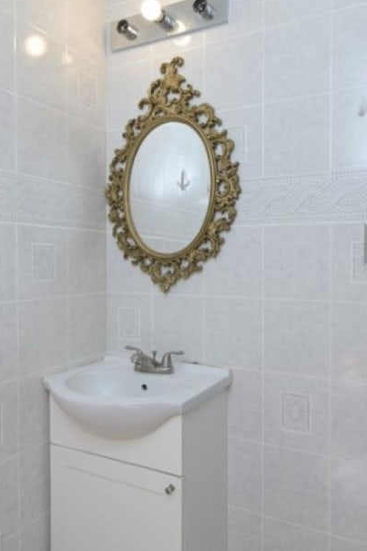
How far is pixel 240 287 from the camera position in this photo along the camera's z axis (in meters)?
1.63

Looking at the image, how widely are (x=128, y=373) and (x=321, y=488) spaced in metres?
0.75

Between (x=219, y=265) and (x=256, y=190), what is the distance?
28cm

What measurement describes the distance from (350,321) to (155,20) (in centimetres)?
120

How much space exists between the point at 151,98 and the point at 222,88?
28cm

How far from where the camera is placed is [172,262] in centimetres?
175

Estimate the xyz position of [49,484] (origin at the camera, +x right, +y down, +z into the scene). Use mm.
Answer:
(-464, 727, 1580)

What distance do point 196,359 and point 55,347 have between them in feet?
1.66

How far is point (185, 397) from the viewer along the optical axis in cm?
135

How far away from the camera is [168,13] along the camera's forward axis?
1.74m

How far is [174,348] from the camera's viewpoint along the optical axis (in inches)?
69.1

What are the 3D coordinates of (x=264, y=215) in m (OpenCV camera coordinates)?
(0.27, -0.20, 1.60)

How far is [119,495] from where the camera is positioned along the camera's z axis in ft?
4.64

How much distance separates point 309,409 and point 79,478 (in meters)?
0.78

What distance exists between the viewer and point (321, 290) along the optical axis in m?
1.51

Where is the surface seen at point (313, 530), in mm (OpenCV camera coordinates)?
(424, 832, 1503)

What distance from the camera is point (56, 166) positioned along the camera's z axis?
1657 millimetres

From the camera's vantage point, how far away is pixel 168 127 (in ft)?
5.80
